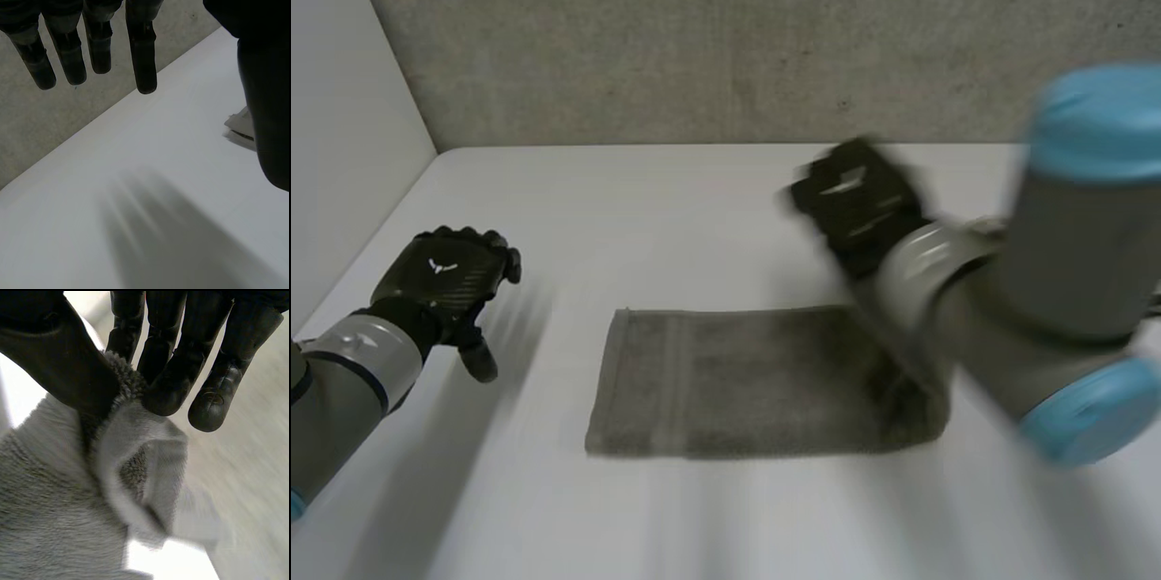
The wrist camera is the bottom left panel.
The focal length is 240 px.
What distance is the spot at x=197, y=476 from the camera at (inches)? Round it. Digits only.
26
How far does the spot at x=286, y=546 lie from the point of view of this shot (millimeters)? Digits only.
545
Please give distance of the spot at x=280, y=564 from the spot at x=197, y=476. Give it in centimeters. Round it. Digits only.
26
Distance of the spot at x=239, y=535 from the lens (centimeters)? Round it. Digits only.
59
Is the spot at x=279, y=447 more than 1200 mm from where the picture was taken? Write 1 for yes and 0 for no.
0
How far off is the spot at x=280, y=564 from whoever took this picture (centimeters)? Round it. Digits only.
55
